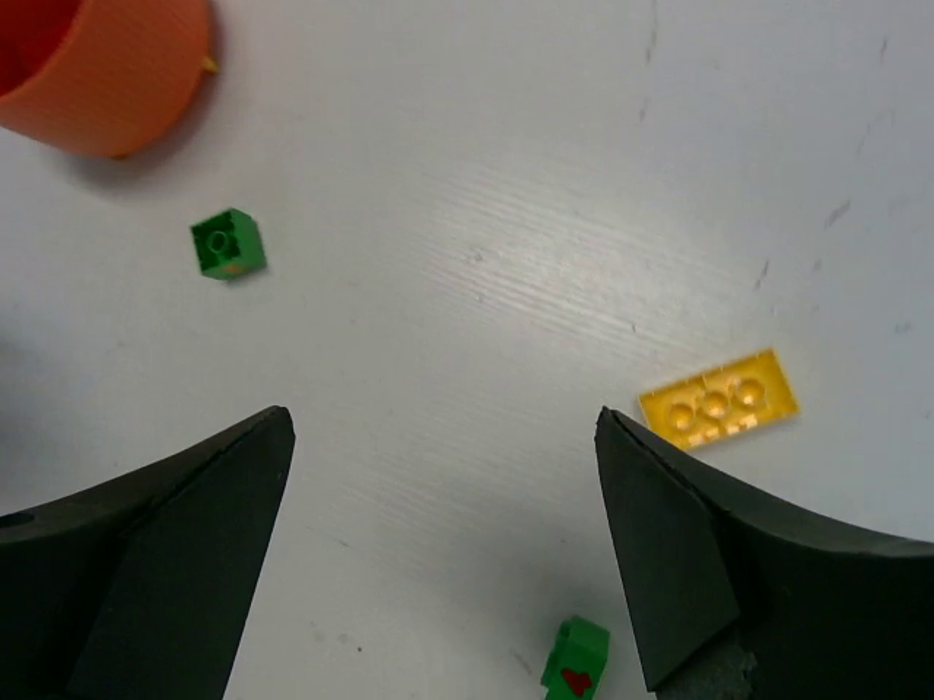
<question>Would you be wrong to say the green lego @ (228, 244) is in neither the centre nor the left of the picture?</question>
<answer>Yes.</answer>
<question>Seen from the camera, does reaching the yellow lego @ (721, 401) from its right put the hand between the green lego @ (228, 244) and the yellow lego @ (721, 401)?</question>
<answer>No.</answer>
